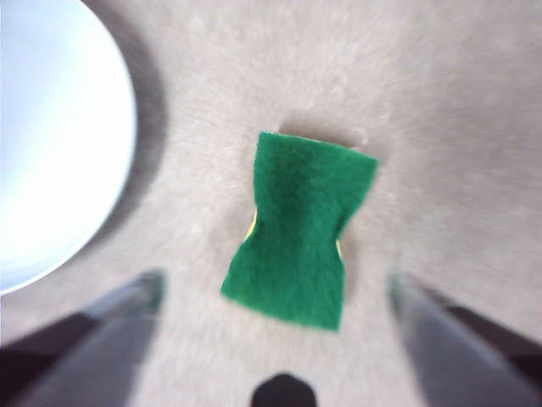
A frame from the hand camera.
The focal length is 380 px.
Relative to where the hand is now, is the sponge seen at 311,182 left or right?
right
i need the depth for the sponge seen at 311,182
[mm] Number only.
207
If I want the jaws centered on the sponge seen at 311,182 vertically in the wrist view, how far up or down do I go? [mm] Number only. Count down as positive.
-7
